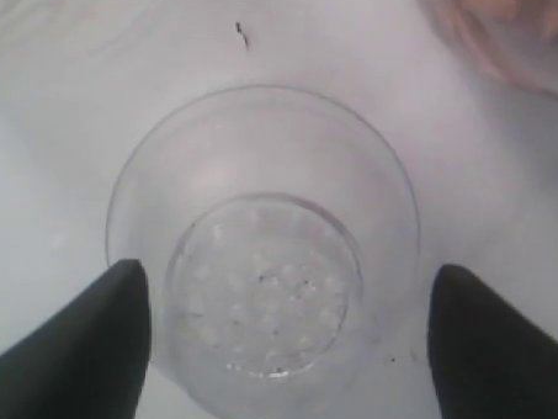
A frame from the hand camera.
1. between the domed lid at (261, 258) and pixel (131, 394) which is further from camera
The domed lid at (261, 258).
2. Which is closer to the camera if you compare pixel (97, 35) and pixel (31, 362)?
Pixel (31, 362).
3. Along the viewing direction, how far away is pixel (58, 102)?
17.8 cm.
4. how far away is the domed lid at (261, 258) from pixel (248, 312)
1.7 cm.
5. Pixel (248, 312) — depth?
19.0 cm.
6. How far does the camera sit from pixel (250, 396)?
19.5 cm.
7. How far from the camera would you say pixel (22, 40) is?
17.5 cm.
